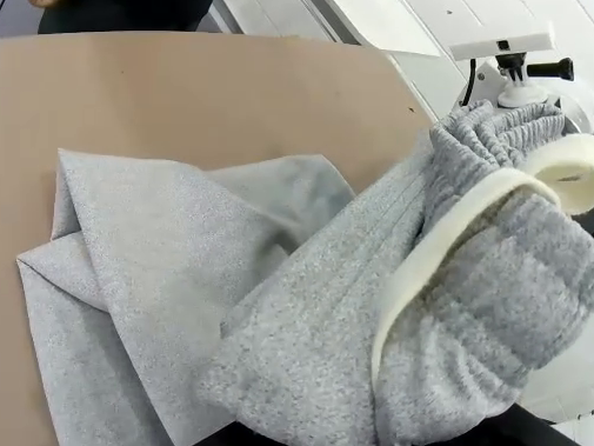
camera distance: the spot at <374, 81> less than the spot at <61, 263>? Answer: nope
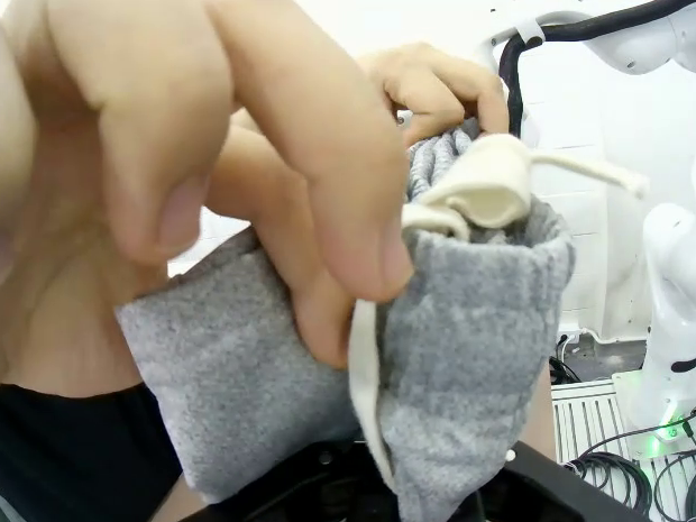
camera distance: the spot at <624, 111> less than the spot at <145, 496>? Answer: nope
